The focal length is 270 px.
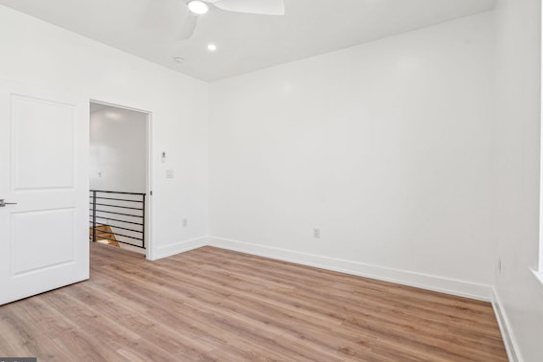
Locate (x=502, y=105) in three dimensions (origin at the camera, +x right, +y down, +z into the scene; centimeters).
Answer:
(180, -59, 210)

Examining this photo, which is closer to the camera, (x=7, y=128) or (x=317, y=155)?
(x=7, y=128)

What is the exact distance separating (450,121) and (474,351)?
6.53 feet

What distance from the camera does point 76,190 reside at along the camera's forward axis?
3.10 m

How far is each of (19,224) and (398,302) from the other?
367 centimetres

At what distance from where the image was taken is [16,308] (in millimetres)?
2515

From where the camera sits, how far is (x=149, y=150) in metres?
3.85

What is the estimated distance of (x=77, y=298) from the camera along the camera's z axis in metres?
2.71

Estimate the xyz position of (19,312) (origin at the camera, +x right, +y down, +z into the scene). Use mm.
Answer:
(-2170, 1133, 2443)

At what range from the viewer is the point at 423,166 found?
284 centimetres

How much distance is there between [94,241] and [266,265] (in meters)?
3.44

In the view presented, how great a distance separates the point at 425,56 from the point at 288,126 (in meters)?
1.77

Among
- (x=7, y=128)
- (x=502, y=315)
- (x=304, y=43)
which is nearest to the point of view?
(x=502, y=315)

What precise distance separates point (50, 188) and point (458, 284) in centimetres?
423

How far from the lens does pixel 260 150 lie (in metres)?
4.07

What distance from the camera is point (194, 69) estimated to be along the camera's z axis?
13.3 feet

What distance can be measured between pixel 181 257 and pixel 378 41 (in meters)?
3.80

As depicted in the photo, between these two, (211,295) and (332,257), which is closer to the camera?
(211,295)

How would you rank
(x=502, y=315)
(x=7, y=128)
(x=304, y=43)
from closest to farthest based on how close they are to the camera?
(x=502, y=315)
(x=7, y=128)
(x=304, y=43)

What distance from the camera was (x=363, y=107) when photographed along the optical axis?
3.19 metres

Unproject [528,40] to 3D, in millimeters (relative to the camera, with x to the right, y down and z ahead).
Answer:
(1367, -748, 1418)

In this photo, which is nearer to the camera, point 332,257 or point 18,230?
point 18,230

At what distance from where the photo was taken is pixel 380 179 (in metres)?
3.09
